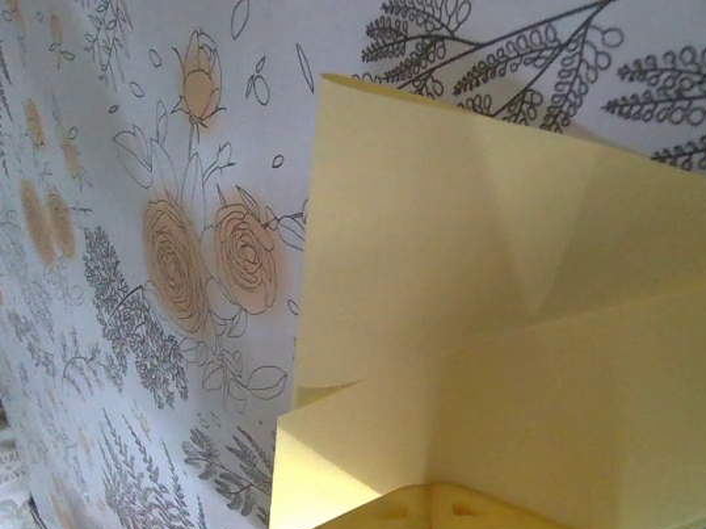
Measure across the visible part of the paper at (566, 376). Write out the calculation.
Actual span: about 5.1 cm
Endpoints: (552, 517), (590, 144)
Span in pixels = sqrt((590 - 552)^2 + (517 - 144)^2) = 375 px
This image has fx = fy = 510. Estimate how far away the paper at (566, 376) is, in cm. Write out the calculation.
Depth = focal length * actual span / span in pixels = 510 * 5.1 / 375 = 6.9 cm
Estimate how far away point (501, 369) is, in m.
0.073
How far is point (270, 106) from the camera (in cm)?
9.7
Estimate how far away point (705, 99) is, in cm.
5.1
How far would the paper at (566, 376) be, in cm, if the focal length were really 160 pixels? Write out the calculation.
Depth = focal length * actual span / span in pixels = 160 * 5.1 / 375 = 2.2 cm
